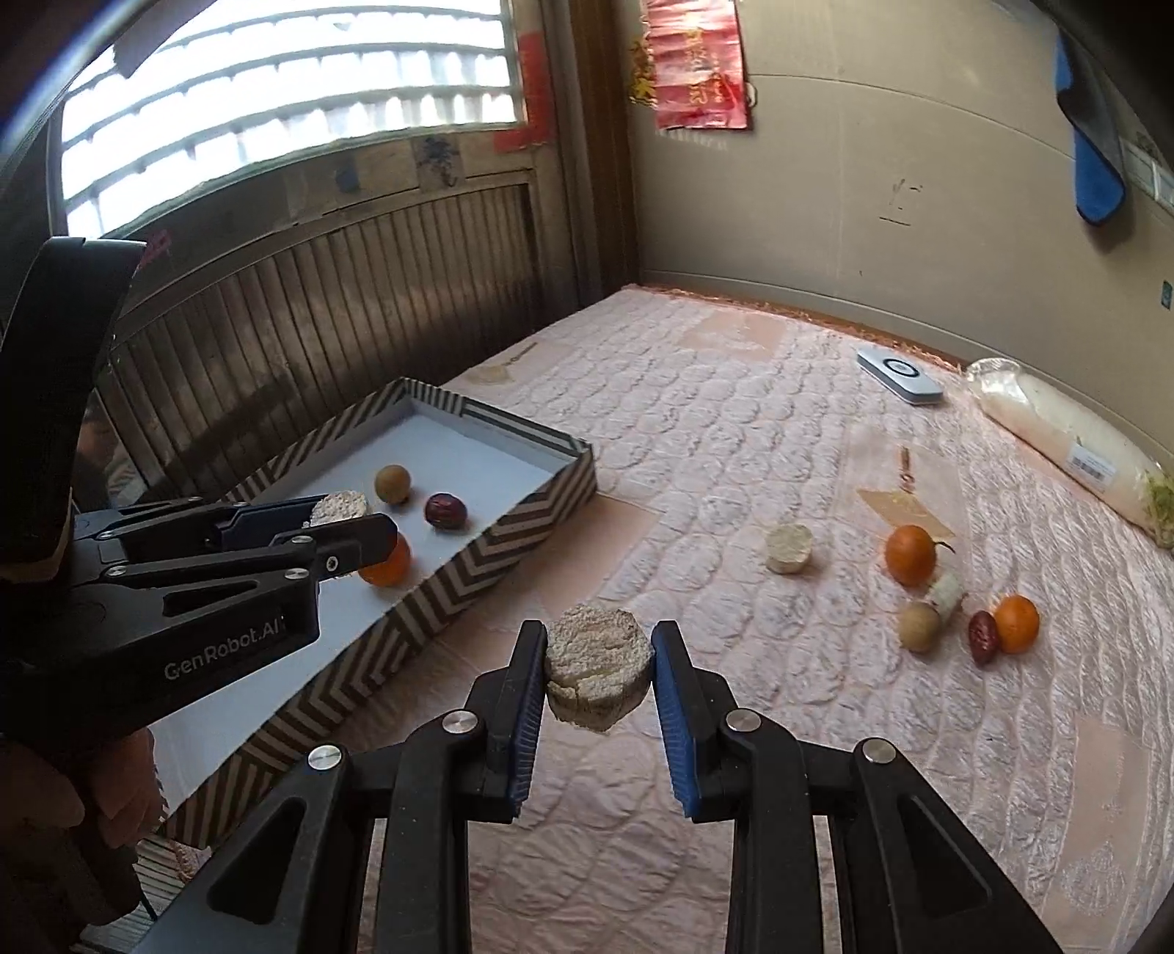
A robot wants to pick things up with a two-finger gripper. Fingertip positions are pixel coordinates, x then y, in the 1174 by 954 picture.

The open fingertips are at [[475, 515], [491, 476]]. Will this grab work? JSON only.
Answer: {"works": false, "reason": "finger_hits_object"}

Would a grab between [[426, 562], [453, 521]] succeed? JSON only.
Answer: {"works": false, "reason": "finger_hits_object"}

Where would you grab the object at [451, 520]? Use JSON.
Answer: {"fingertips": [[419, 520], [480, 520]]}

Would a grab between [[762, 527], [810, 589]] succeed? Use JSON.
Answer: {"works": true}

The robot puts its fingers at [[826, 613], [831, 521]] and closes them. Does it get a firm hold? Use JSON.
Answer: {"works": false, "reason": "misses"}

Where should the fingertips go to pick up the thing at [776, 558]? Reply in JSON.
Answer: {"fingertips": [[746, 542], [825, 568]]}

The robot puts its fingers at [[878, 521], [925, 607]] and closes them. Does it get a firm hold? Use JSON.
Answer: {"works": false, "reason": "blocked"}

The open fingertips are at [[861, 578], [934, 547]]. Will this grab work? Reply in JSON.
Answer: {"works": true}

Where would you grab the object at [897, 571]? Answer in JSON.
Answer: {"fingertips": [[861, 580], [944, 557]]}

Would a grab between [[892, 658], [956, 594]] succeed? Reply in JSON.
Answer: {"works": true}

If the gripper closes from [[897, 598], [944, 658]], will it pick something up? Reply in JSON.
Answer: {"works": true}

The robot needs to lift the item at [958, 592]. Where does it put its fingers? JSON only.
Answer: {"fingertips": [[890, 591], [960, 643]]}

